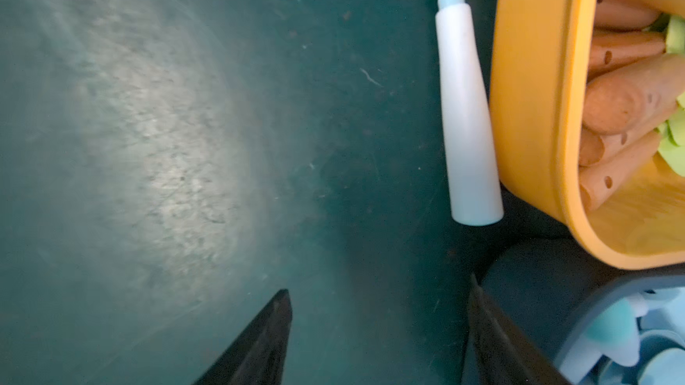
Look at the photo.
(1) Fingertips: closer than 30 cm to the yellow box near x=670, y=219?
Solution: Yes.
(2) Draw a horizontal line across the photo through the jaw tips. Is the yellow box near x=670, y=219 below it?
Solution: No.
